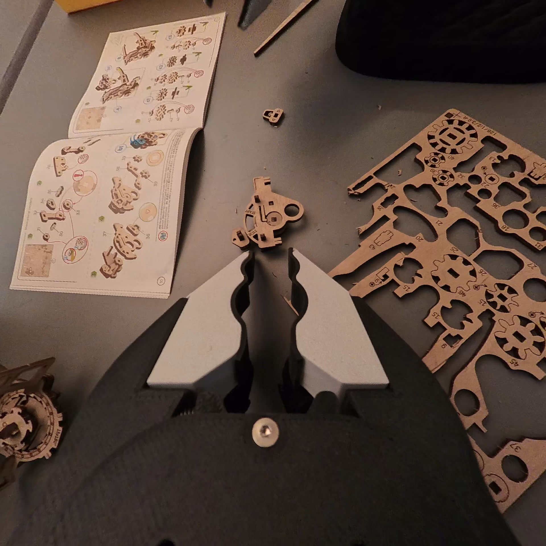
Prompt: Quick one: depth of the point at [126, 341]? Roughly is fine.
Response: 16 centimeters

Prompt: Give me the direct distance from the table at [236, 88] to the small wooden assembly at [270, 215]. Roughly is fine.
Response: 14 centimeters

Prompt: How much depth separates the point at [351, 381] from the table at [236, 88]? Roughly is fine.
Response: 15 centimeters

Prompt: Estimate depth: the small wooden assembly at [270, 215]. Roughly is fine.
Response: 16 centimeters

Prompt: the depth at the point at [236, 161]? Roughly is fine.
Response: 19 centimeters

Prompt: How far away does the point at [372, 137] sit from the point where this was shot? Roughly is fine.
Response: 17 centimeters

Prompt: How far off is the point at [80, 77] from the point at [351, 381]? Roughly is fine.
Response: 39 centimeters

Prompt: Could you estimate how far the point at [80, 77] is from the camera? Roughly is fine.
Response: 25 centimeters

